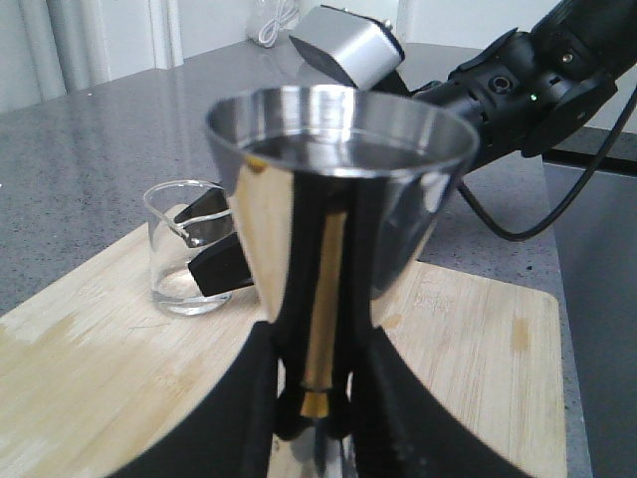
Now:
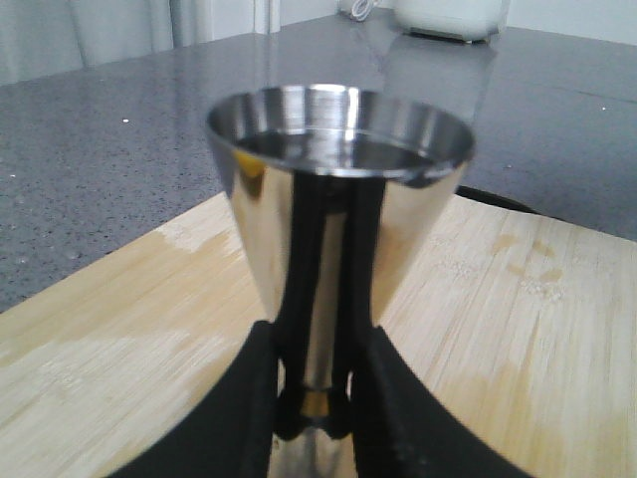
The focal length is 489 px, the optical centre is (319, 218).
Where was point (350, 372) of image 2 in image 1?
on the gripper
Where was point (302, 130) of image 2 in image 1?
moved
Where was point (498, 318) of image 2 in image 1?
hidden
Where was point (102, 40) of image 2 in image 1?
out of view
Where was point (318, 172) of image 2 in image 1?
moved
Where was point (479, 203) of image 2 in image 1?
hidden
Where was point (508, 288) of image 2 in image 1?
hidden
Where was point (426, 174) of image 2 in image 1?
moved
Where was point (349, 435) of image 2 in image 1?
on the gripper
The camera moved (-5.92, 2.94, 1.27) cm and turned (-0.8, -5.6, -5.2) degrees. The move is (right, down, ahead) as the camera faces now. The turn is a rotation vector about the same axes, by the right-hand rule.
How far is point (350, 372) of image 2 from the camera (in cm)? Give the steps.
Match in image 1: it moves with the camera, so can't triangulate
Depth by eye ≈ 9.1 cm
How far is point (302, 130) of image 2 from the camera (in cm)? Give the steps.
Match in image 1: it moved, so can't triangulate
Depth by eye ≈ 10.7 cm
